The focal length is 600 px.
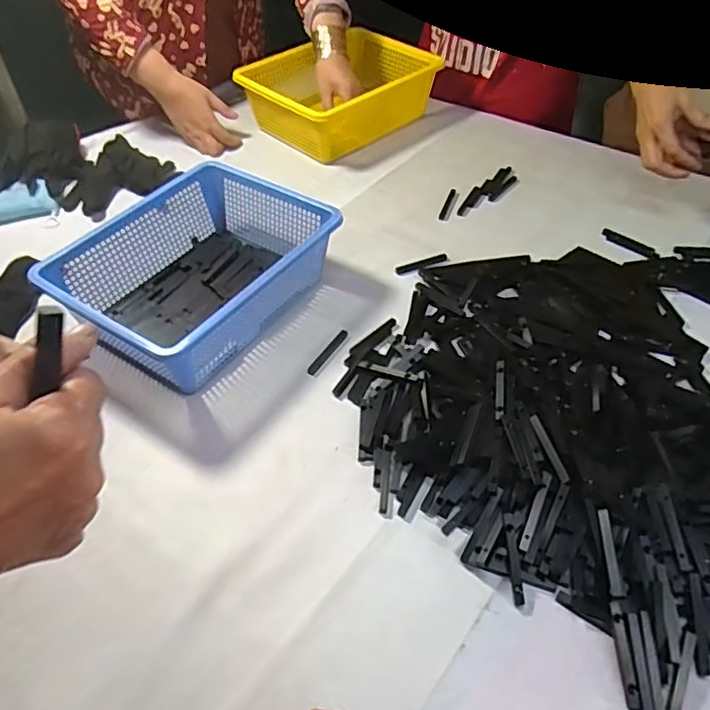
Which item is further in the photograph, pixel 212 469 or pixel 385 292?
pixel 385 292

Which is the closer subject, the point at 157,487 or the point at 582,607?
the point at 582,607

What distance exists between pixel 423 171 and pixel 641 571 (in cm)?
73.9

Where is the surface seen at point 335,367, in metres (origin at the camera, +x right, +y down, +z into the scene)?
(-0.024, 0.015, 0.710)

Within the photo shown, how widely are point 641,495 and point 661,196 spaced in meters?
0.593

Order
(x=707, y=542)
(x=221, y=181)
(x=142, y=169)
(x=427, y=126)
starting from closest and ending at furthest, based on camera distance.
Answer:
(x=707, y=542) < (x=221, y=181) < (x=142, y=169) < (x=427, y=126)

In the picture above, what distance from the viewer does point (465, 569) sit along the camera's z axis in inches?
21.38

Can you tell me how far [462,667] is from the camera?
1.602ft

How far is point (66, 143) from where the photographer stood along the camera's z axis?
1.051 meters

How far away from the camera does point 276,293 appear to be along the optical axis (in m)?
0.727

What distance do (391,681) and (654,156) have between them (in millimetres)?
743

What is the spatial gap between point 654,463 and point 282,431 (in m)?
0.376

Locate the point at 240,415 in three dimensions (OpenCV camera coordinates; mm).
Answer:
(-130, 68, 678)

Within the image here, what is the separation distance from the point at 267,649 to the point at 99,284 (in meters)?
0.514

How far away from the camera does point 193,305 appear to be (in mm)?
781

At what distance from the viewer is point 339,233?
89.6cm

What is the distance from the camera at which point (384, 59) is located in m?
1.209

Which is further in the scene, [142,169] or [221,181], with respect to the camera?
[142,169]

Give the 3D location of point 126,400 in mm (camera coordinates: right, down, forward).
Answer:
(-261, 51, 681)

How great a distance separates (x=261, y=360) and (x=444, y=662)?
391mm

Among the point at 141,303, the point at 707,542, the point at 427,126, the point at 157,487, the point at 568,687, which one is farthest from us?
the point at 427,126

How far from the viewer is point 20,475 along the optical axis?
0.209 meters

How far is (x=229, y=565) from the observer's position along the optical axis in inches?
21.66
